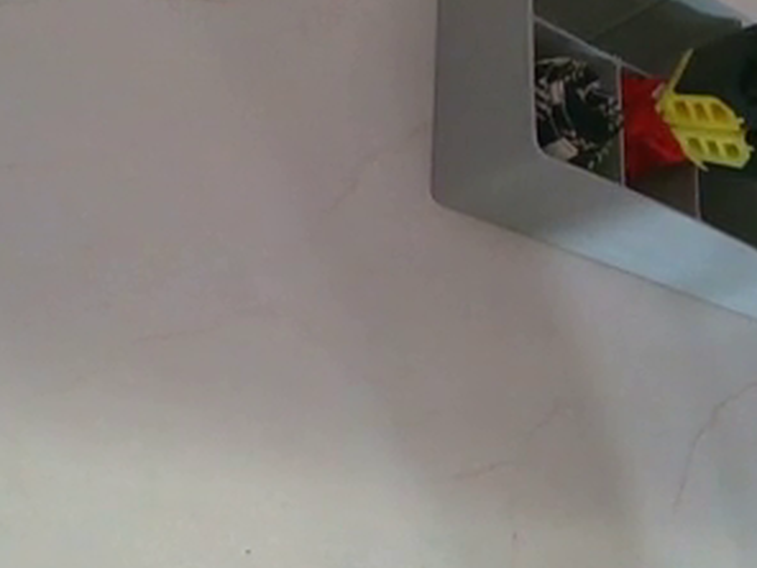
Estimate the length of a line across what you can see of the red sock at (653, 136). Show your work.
Real span ≈ 5.1 cm
Edges: (650, 78), (656, 170)
Span in the image = √((656 − 650)² + (170 − 78)²) = 92 px
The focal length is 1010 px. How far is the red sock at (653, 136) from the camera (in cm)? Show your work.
Depth = focal length × real span / span in the image = 1010 × 5.1 / 92 = 56.0 cm
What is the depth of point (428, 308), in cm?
50.7
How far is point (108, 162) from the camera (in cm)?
42.4
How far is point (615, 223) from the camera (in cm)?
53.7
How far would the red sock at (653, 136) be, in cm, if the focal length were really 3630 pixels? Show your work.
Depth = focal length × real span / span in the image = 3630 × 5.1 / 92 = 201.2 cm
